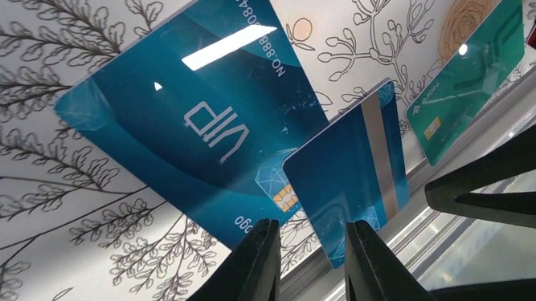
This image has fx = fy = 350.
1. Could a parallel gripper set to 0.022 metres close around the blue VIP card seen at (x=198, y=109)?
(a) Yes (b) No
b
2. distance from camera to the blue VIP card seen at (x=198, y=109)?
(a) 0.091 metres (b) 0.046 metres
a
